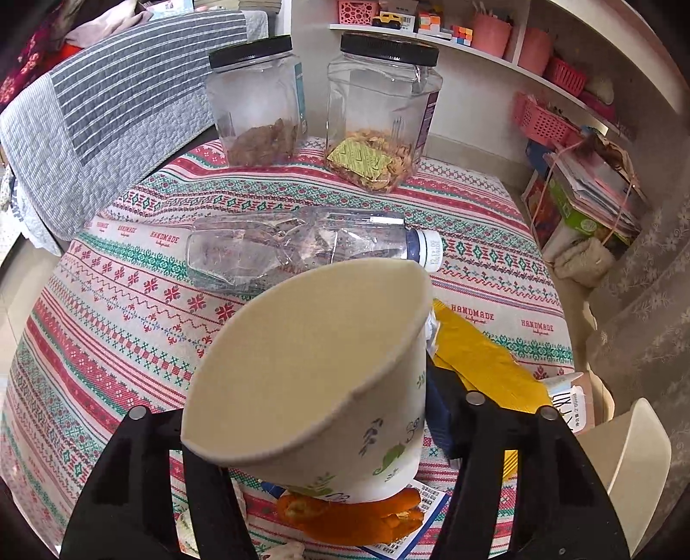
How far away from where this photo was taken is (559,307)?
0.204 metres

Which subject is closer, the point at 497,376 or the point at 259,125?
the point at 497,376

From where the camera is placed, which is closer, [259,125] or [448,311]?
[448,311]

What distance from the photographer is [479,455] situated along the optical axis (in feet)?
0.170

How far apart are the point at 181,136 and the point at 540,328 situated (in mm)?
683

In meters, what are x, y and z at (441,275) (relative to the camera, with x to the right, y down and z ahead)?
(0.081, -0.005, 0.212)

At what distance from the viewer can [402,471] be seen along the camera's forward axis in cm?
8.1

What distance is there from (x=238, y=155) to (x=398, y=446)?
32.6 cm

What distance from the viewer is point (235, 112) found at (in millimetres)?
226

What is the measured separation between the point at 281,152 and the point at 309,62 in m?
0.445

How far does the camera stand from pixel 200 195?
259 mm

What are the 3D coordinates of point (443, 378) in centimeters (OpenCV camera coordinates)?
(3.7, 3.7, 9.0)

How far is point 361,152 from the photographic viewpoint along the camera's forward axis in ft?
0.846

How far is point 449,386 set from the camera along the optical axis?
86 mm

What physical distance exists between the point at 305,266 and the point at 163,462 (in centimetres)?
13.3

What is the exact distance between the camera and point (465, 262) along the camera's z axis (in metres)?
0.224

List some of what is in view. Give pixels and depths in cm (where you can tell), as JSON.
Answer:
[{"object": "white paper cup", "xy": [310, 353], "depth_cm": 6.2}, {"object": "yellow wrapper", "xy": [474, 357], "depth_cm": 13.9}, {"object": "carton", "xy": [569, 400]}, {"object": "crushed clear bottle", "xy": [293, 250]}, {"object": "white bin", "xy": [638, 465]}, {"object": "patterned tablecloth", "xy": [130, 301], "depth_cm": 17.8}]

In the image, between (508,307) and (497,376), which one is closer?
(497,376)
